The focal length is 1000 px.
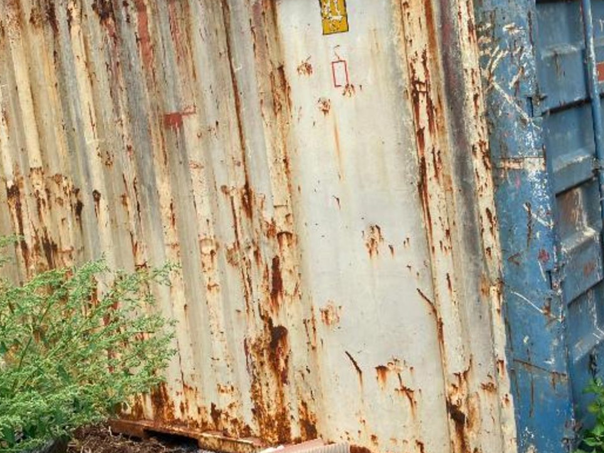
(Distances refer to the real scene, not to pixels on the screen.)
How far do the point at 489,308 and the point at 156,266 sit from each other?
1.76m

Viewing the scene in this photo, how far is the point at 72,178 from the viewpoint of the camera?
515cm

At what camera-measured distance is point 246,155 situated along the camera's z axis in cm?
444

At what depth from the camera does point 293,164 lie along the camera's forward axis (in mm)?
4302

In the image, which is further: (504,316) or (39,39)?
(39,39)

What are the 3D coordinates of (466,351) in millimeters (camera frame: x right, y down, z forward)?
(639, 484, 3996)

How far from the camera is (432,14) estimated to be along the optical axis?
3761 millimetres

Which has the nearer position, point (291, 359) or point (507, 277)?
point (507, 277)

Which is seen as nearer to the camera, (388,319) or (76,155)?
(388,319)

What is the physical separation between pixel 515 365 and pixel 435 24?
1.32 meters

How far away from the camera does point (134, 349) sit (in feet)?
14.7

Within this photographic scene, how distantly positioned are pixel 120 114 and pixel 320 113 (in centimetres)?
119

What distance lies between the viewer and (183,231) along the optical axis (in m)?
4.76

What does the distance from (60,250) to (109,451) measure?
1.08 m

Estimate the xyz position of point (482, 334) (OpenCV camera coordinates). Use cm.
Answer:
(69, 41, 394)

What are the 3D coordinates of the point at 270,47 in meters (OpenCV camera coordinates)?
(-0.13, -0.77, 4.24)

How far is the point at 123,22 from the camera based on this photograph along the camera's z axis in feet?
15.5

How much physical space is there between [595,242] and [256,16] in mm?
1682

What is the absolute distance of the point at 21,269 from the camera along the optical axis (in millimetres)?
5526

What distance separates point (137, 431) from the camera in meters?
5.21

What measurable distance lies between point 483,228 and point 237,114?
49.1 inches
